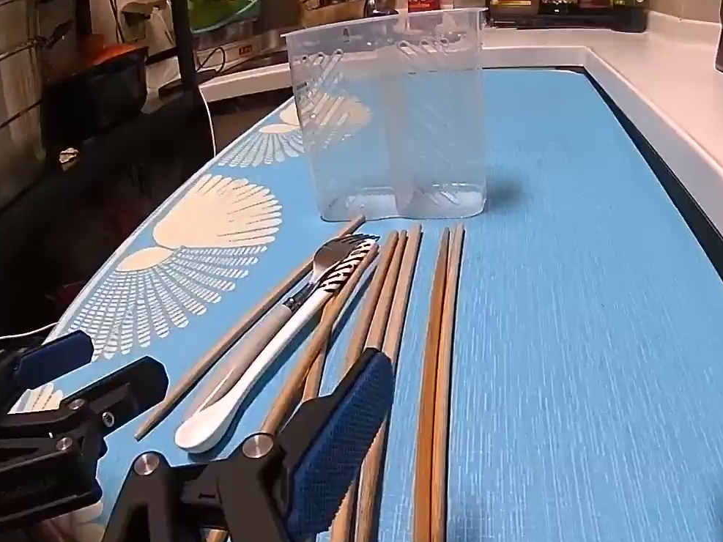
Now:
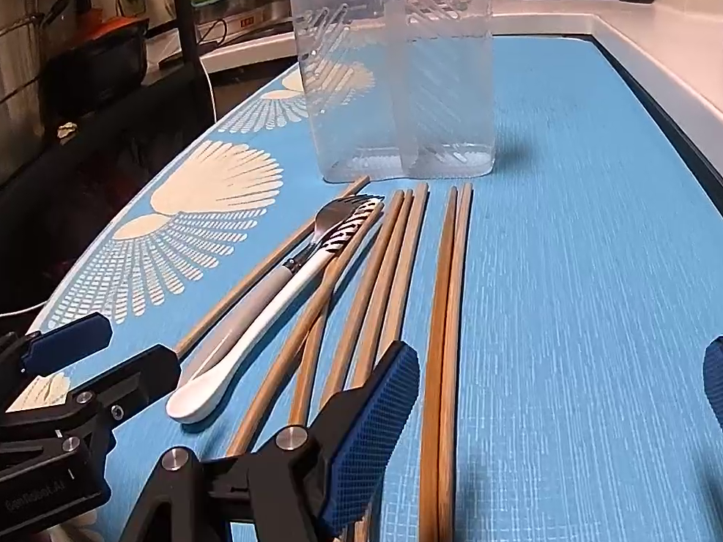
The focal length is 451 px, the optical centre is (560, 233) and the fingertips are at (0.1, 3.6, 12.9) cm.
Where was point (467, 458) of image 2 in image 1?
[458, 488]
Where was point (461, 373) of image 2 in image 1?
[453, 410]
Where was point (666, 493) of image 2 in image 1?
[643, 523]
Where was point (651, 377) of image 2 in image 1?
[632, 415]
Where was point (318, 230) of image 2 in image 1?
[316, 269]
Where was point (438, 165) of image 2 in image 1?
[431, 206]
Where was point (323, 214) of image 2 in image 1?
[321, 253]
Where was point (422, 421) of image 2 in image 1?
[416, 454]
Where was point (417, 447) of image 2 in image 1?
[412, 479]
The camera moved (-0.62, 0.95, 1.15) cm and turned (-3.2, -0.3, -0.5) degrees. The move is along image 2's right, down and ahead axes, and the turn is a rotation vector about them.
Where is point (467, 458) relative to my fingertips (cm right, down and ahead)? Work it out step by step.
In image 1: (458, 488)
Lens distortion: too large to triangulate
Depth by eye ~ 14.9 cm
Right of the camera ~ -3.4 cm
Down from the camera ~ 8.3 cm
Offset = (right, down, depth) - fingertips = (-3.4, 8.3, 14.9) - (0.1, 3.6, 12.9) = (-3.5, 4.7, 2.0) cm
Between the fingers? no
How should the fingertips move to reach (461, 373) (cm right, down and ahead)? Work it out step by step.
In image 1: (453, 410)
Lens distortion: too large to triangulate
Depth by eye ~ 18.2 cm
Right of the camera ~ -4.2 cm
Down from the camera ~ 6.0 cm
Offset = (right, down, depth) - fingertips = (-4.2, 6.0, 18.2) - (0.1, 3.6, 12.9) = (-4.3, 2.4, 5.3) cm
Between the fingers? no
